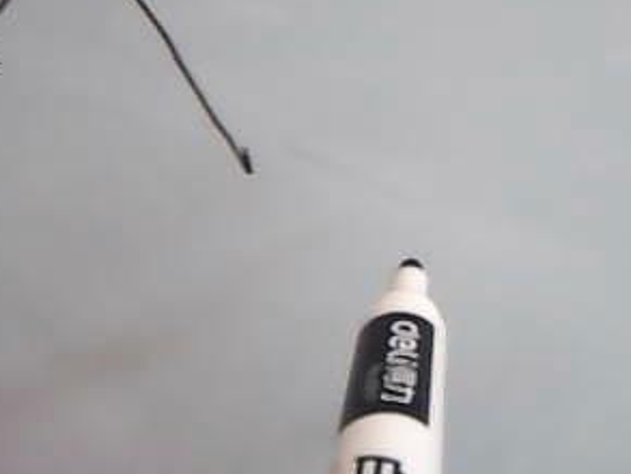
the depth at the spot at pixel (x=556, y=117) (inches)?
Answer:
12.5 inches.
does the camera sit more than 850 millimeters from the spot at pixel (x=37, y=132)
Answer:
No.
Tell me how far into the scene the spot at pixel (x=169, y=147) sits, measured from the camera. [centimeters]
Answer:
37.7 centimeters.
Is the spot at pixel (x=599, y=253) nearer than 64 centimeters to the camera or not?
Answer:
Yes.
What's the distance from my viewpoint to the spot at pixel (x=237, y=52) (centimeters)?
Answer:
35.6 centimeters.
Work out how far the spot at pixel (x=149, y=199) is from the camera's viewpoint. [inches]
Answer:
15.2 inches.
